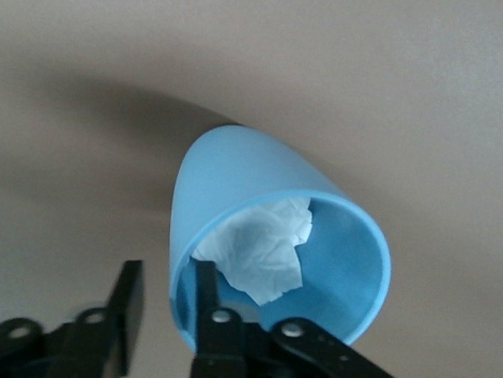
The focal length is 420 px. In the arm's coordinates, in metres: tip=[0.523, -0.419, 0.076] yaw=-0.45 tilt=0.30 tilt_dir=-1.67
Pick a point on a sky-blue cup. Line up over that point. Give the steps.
Sky-blue cup: pixel (235, 169)
Where the gripper would land: (161, 185)
Offset right in the image ≈ 0.029 m
Offset up in the image ≈ 0.041 m
Image right, in the arm's axes = (cos(yaw), sin(yaw)) = (cos(-0.45), sin(-0.45)) = (0.900, -0.435)
Image up, in the arm's axes = (-sin(yaw), cos(yaw)) = (0.435, 0.900)
Move = offset right × image right + offset up × image up = 0.029 × (0.900, -0.435) + 0.041 × (0.435, 0.900) = (0.044, 0.024) m
Goal = tip + move = (0.523, -0.419) + (0.044, 0.024) = (0.567, -0.395) m
Distance to move = √(0.044² + 0.024²) = 0.050 m
Lined up before moving (within 0.02 m)? 0.050 ≥ 0.02, so no
